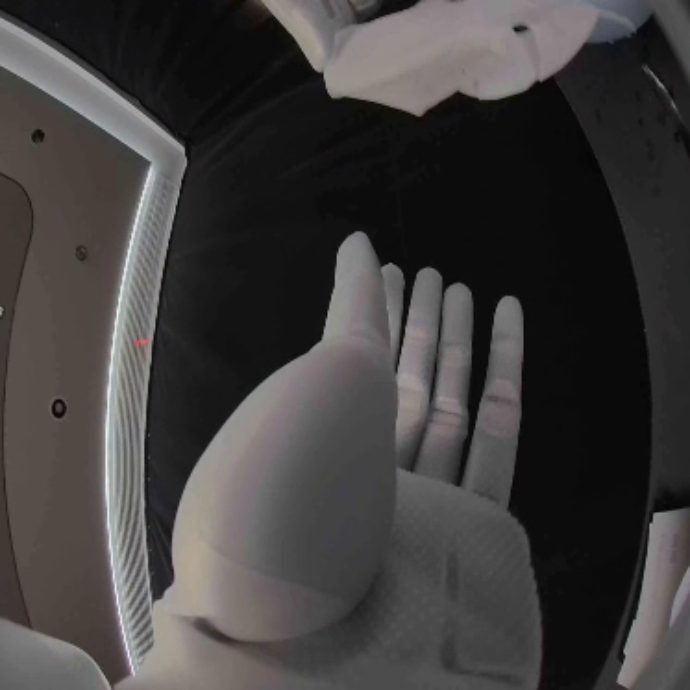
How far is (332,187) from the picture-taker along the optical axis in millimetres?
724

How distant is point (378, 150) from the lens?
26.26 inches

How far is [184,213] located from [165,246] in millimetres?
199

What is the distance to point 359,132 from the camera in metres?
0.71

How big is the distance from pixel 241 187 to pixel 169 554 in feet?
4.44

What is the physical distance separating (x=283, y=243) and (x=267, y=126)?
1.983 ft

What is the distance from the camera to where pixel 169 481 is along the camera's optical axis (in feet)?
2.78

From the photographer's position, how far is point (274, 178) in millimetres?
861

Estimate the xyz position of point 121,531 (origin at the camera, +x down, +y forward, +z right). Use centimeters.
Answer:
(75.5, 77.9, -105.8)

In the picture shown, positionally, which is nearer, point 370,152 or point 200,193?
point 370,152

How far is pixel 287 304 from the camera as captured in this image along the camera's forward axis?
724mm

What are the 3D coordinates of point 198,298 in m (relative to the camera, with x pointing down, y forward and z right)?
(-0.159, 0.954, -0.626)

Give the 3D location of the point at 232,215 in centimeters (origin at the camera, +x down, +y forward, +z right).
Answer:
(-44.7, 94.6, -47.7)

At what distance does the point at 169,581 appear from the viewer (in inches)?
29.88

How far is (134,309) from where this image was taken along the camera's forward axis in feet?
3.34

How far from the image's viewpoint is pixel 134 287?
102.6 cm

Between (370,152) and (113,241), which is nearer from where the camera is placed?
(370,152)

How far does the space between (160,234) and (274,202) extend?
921mm

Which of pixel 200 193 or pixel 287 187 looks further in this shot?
pixel 200 193

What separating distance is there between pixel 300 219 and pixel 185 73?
3.766ft

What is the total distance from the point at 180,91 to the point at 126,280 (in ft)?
3.21
